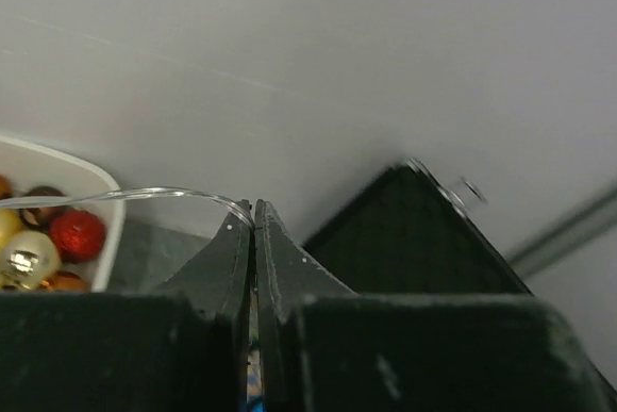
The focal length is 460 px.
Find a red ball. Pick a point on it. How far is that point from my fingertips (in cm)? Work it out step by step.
Where the fingertips would meet: at (254, 211), depth: about 14.9 cm
Red ball: at (77, 233), depth: about 45.5 cm
Ahead = object depth - fingertip depth = 45.5 - 14.9 = 30.6 cm
Right of the fingertips: about -17.9 cm
Down from the fingertips: about 5.8 cm
Straight-line distance = sqrt(ahead^2 + right^2 + down^2) = sqrt(30.6^2 + (-17.9)^2 + 5.8^2) = 35.9 cm
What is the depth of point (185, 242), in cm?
54.6
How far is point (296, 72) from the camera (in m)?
0.384
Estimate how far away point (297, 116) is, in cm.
42.0
